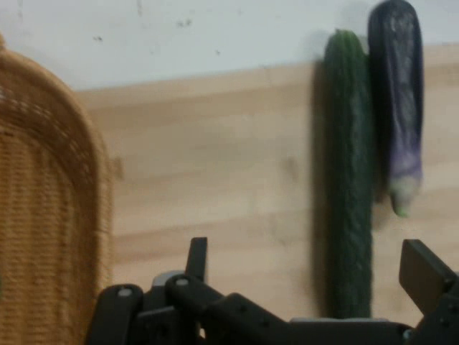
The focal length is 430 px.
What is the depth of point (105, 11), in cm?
44.4
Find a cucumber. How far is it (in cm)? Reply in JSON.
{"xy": [348, 88], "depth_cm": 36.6}
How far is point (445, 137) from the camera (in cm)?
38.9
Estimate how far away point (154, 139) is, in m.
0.39
